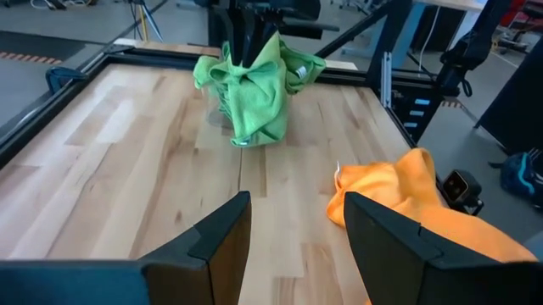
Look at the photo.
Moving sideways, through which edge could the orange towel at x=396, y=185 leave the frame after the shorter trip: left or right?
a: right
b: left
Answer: a
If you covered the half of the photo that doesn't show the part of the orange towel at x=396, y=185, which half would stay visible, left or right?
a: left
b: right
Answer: b
